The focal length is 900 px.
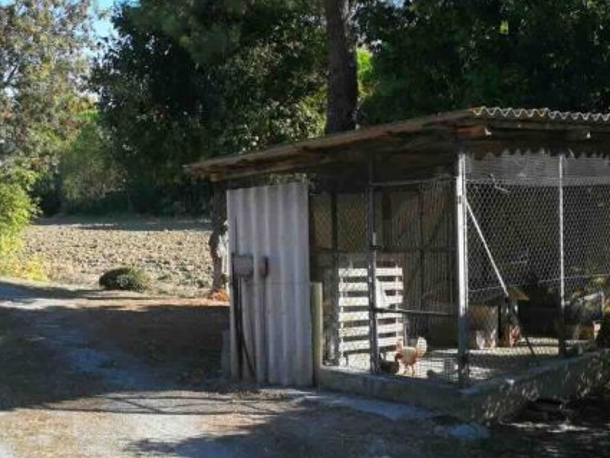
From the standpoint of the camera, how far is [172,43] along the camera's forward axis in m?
15.3

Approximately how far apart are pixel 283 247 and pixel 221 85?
20.5ft

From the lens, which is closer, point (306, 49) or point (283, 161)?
point (283, 161)

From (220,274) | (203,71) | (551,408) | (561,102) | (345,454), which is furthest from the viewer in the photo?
(220,274)

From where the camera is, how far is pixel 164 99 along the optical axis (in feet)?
51.6

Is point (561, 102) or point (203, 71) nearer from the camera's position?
point (561, 102)

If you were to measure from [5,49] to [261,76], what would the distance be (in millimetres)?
16511

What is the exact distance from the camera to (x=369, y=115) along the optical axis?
14395mm

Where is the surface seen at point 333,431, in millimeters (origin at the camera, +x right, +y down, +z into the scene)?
(236, 1696, 7631)

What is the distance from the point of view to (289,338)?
30.9ft

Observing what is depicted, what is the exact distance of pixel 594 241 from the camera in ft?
37.7

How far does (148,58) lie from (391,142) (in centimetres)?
813

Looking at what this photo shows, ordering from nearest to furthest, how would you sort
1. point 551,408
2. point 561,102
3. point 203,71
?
point 551,408 → point 561,102 → point 203,71

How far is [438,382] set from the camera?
27.5ft

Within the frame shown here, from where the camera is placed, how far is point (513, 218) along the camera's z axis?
1140 cm

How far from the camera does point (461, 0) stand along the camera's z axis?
11.8 meters

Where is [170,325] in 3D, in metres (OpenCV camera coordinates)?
(-2.14, 1.53, 14.23)

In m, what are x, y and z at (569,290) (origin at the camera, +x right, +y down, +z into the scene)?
(3.09, 0.72, 10.89)

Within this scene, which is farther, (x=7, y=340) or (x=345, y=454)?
(x=7, y=340)

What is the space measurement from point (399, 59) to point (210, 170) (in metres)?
4.00

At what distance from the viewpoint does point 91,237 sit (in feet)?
158

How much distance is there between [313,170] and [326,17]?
423 centimetres

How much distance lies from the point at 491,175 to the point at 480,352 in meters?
2.19
